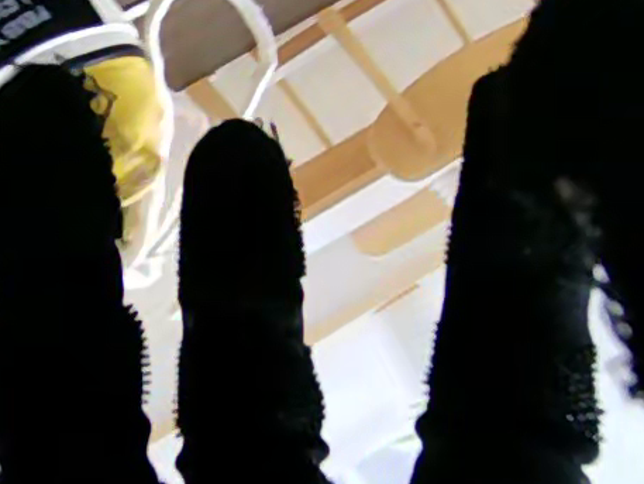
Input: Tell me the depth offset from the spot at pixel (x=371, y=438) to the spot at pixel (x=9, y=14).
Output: Around -286 mm, I think.
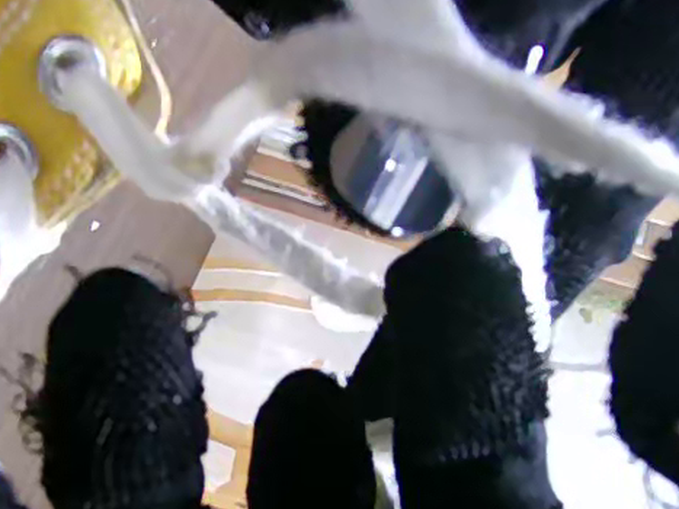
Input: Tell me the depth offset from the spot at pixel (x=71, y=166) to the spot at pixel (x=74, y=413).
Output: Around -32 mm, I think.
